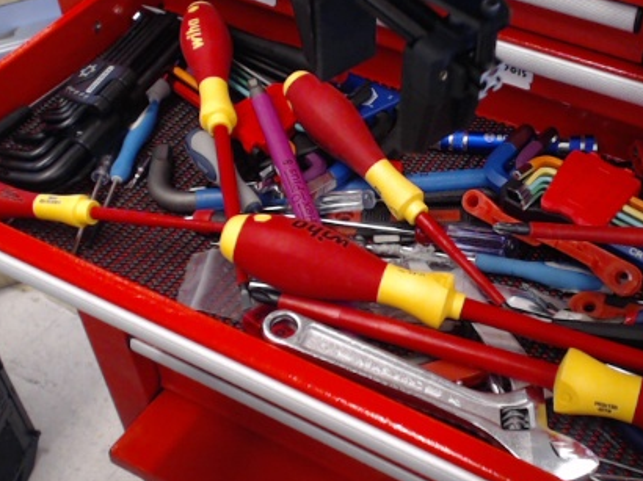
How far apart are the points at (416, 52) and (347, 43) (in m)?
0.069
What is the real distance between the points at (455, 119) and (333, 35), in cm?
5.7
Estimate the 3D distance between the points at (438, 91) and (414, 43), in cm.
1.6
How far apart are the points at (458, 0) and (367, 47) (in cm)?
8.8
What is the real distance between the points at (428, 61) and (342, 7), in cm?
6.8
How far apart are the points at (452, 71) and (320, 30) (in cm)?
6.9
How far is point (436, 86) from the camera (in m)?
0.287
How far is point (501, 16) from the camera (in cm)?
27.0
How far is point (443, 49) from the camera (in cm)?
28.2
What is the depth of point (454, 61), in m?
0.284
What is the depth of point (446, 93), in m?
0.291
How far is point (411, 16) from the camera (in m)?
0.297
